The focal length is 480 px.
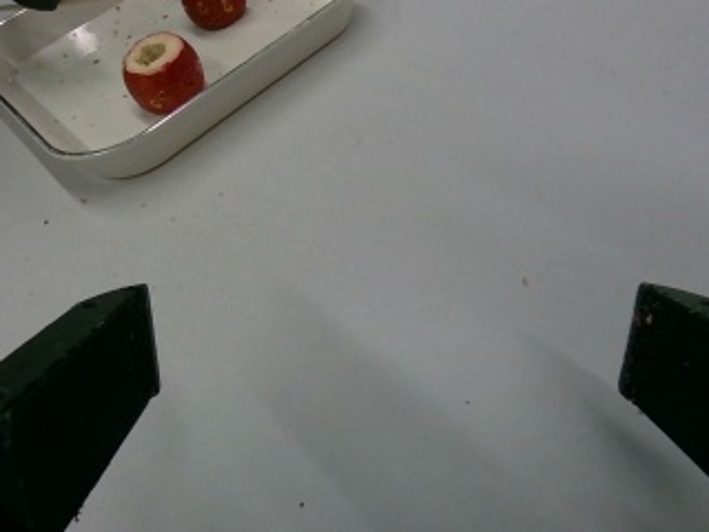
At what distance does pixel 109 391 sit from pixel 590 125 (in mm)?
154

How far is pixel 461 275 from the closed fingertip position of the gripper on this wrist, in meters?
0.030

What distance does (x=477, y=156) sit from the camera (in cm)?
15.5

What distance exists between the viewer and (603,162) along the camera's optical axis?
0.145 m

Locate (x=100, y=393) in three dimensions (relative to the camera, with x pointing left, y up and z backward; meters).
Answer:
(0.038, -0.019, -0.070)

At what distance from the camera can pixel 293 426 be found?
11.5 centimetres

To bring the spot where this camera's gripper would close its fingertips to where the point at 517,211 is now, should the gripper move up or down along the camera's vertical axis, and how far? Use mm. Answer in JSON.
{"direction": "up", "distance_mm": 24}

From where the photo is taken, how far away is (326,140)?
0.171m

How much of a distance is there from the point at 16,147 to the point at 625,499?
246 millimetres

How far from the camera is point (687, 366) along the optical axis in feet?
0.245

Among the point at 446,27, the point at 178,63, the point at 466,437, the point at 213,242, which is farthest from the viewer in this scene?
the point at 446,27

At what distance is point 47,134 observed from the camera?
0.197m

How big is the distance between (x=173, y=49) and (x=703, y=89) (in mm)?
183

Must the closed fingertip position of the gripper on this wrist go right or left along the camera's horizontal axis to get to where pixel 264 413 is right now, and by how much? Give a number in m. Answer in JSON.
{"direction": "left", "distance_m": 0.028}

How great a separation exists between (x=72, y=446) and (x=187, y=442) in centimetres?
5.6

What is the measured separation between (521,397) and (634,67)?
0.127m

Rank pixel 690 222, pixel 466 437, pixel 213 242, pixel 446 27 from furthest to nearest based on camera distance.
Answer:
pixel 446 27 → pixel 213 242 → pixel 690 222 → pixel 466 437

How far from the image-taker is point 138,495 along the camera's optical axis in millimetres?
111

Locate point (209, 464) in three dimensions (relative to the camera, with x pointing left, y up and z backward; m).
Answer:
(0.034, -0.047, -0.112)

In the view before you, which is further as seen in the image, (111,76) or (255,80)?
(111,76)

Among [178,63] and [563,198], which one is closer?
[563,198]

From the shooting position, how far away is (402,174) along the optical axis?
0.156 m

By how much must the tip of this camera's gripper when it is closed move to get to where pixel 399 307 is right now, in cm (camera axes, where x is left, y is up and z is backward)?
(-0.6, -0.2, -1.6)

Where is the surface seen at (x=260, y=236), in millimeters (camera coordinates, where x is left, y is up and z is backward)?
(30, 9, -151)

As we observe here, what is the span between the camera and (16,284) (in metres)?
0.156

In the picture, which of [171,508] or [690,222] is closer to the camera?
[171,508]

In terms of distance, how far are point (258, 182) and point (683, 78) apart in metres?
0.145
